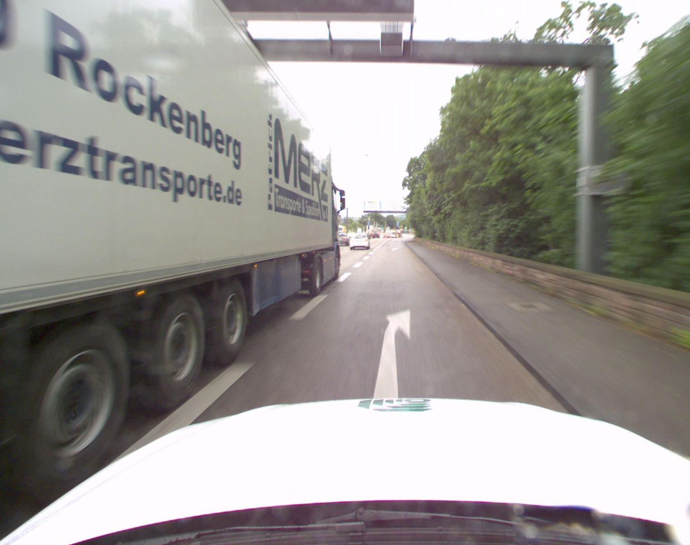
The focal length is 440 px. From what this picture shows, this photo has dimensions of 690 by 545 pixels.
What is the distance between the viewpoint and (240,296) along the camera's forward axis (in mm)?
5802

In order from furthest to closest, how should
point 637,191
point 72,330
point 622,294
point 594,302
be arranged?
point 637,191
point 594,302
point 622,294
point 72,330

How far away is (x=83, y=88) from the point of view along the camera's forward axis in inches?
106

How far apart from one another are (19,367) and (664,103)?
7.62m

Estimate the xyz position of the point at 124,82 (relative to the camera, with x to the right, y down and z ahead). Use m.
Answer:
(-1.45, -1.25, 3.01)

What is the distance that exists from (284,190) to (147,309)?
4.24 metres

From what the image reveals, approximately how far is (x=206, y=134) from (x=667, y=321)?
19.5ft

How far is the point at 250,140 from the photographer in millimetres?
5630

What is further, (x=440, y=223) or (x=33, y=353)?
(x=440, y=223)

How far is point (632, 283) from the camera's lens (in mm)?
6260

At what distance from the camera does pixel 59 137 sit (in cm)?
251

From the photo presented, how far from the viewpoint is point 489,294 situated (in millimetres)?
9979

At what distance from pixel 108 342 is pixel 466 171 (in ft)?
59.0

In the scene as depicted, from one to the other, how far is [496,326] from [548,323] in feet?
2.67

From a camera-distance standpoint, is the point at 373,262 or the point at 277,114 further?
the point at 373,262

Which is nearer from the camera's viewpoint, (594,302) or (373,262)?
(594,302)

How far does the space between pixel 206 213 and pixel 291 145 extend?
158 inches

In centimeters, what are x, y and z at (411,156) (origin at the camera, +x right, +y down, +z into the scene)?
(953, -1627, 6119)

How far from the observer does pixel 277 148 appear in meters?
7.05

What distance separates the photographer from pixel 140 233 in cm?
333

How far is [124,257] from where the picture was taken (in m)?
3.17

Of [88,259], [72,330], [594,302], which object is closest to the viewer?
[72,330]

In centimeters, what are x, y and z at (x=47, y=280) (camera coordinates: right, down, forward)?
(-152, 3, 247)
